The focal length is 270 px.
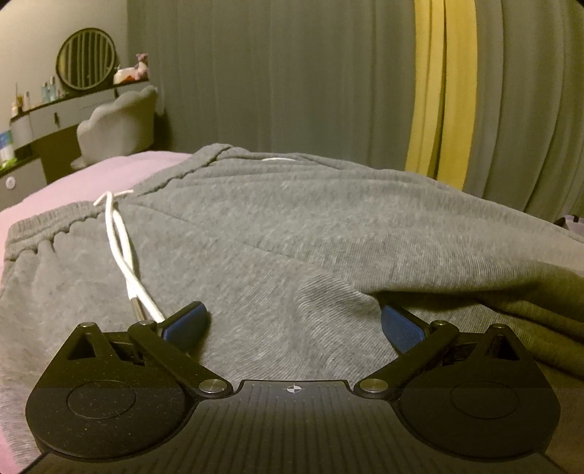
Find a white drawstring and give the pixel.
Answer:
[119,240]

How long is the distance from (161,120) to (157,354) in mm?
1605

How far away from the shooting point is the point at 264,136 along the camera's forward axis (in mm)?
1094

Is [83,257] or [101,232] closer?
[83,257]

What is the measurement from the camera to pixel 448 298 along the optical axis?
0.431 feet

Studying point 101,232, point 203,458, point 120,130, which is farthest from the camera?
point 120,130

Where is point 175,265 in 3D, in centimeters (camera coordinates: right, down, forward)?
(-7.5, 1.6, 15.8)

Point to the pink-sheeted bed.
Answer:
(91, 179)

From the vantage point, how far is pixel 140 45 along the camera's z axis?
1130 mm

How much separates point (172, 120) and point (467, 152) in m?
1.411

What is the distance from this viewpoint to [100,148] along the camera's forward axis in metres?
0.972

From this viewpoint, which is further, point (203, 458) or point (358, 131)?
point (358, 131)

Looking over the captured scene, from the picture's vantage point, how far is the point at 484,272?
0.126 m

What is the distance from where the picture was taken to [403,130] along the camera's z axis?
860 millimetres

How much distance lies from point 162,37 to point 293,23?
816mm

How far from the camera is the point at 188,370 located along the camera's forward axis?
6.6 cm

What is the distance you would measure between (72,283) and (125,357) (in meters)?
0.107

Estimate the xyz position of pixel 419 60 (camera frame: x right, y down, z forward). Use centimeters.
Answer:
(42.9, -62.4, 71.5)

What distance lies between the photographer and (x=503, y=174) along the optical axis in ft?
2.489
